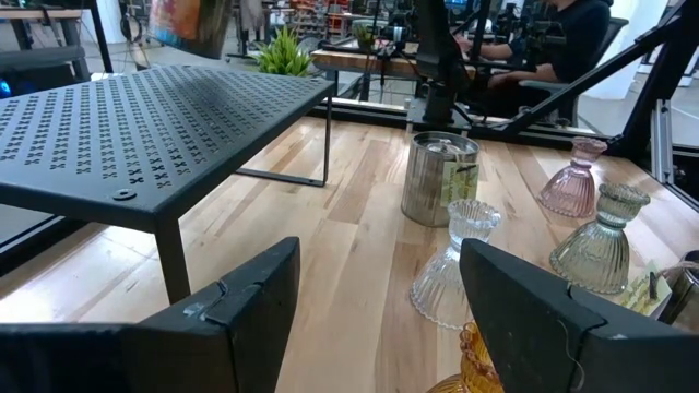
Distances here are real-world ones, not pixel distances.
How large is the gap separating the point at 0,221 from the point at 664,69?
0.972 m

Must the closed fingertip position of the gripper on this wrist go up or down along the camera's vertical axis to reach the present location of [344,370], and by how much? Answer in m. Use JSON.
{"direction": "down", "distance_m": 0.103}

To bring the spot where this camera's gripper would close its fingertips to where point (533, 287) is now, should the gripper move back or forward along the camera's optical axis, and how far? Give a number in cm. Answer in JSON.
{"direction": "back", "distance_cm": 3.6}

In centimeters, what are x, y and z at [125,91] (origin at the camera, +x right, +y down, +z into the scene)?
(-22.2, -10.6, 34.2)

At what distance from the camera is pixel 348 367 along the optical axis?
0.833ft

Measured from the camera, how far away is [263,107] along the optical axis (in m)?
0.327

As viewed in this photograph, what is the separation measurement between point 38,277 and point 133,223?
0.753ft

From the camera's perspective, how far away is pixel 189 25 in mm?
359

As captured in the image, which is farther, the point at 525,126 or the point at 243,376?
the point at 525,126

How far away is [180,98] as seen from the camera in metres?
0.332

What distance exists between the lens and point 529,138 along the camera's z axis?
73.4cm

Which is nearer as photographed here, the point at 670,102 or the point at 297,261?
the point at 297,261

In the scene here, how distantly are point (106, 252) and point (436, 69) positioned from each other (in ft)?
1.886

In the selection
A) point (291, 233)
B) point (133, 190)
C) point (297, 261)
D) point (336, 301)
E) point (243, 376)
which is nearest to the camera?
point (243, 376)

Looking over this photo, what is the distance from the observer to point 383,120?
30.79 inches

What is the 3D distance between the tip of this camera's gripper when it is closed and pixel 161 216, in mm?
120

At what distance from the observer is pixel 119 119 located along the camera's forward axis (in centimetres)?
27.2

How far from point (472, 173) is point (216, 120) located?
269 mm

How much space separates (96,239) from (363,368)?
30.3 cm

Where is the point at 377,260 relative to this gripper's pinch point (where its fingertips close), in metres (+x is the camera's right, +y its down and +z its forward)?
(0.015, 0.043, 0.254)

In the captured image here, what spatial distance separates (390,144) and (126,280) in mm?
488

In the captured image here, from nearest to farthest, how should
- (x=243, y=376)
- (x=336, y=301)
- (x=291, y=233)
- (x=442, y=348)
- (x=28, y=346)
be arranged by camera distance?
(x=28, y=346), (x=243, y=376), (x=442, y=348), (x=336, y=301), (x=291, y=233)

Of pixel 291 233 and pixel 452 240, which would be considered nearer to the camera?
pixel 452 240

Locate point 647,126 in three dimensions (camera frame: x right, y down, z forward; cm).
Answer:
(55.2, -13.8, 65.6)

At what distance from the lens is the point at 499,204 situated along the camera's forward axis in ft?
1.599

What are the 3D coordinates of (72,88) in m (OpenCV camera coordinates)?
(-0.265, -0.105, 0.331)

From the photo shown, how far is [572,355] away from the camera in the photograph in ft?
0.202
